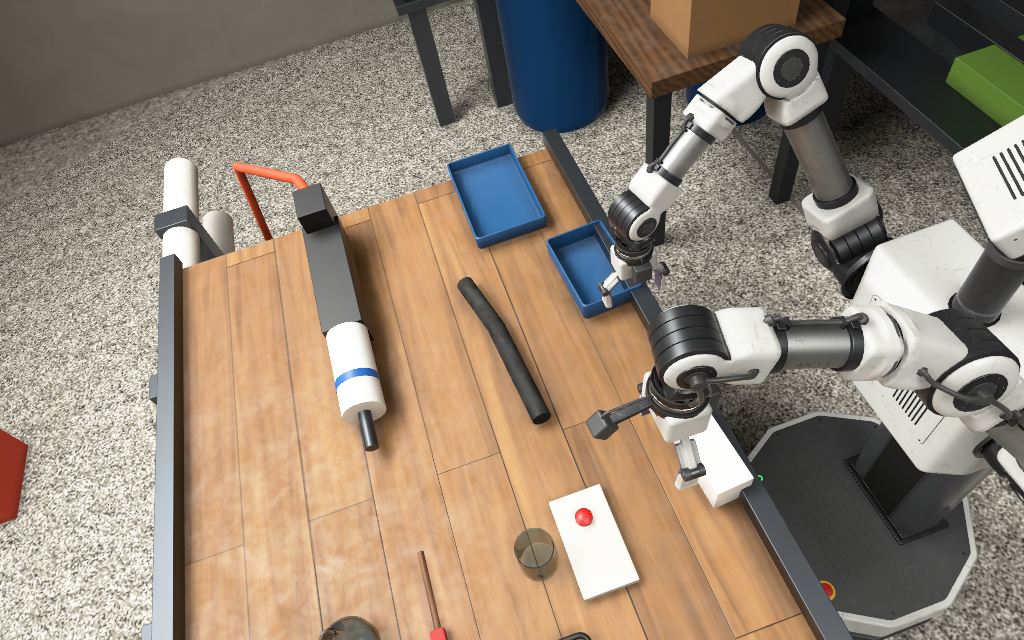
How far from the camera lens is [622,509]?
3.967ft

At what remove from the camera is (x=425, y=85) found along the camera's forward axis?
3.513m

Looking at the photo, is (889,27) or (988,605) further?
(889,27)

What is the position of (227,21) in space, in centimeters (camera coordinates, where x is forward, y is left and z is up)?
(364.9, 155.3, 162.9)

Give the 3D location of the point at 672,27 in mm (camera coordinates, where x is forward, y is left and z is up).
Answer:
(2066, -496, 904)

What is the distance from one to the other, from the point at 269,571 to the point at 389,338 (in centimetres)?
53.4

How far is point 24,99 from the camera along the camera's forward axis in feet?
11.938

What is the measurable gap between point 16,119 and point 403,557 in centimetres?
388.1

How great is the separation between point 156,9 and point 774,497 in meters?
3.731

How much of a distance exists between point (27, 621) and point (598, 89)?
2922 mm

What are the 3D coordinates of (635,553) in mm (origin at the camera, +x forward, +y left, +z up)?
(1161, -214, -406)

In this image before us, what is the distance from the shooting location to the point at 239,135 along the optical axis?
3501 millimetres

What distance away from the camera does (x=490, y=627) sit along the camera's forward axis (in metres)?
1.126

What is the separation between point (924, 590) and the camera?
1581 mm

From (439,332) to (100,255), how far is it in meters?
2.401

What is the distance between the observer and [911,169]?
2.678m

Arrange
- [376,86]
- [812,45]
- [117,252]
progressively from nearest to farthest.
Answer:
[812,45] → [117,252] → [376,86]

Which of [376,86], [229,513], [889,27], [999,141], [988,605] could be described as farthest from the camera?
[376,86]

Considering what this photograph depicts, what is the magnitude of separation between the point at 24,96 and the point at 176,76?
2.556 ft

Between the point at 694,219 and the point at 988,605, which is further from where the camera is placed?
the point at 694,219

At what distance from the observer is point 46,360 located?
2.777m

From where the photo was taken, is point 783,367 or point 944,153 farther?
point 944,153

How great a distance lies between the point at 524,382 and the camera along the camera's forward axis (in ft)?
4.423
